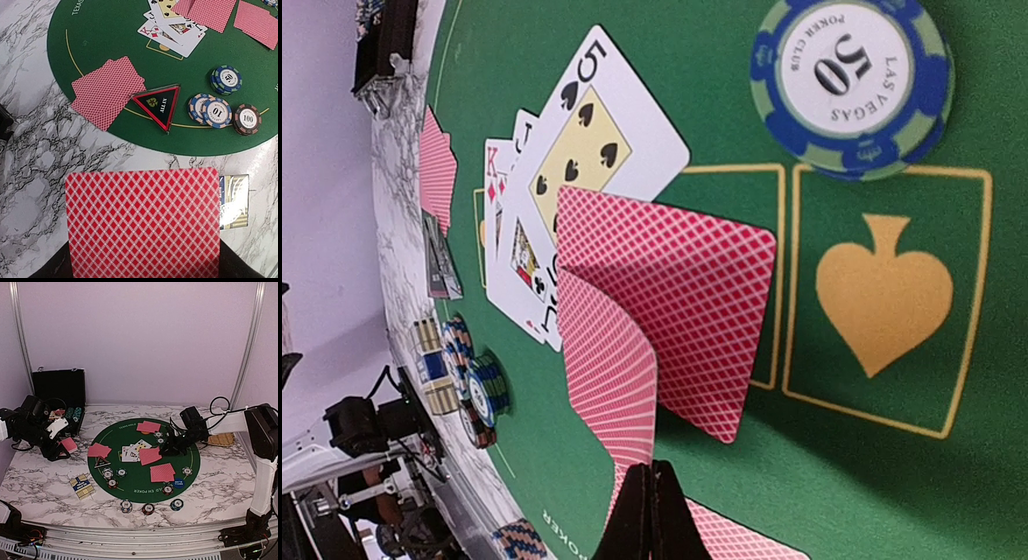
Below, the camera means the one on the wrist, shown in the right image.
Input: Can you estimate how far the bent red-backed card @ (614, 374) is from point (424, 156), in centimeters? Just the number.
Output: 25.3
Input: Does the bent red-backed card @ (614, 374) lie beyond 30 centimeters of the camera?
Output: nope
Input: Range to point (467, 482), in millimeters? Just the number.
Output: 408
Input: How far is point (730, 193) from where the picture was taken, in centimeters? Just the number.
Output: 9.5
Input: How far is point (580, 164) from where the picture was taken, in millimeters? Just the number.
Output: 135
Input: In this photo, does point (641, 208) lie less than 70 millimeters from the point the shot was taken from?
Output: nope
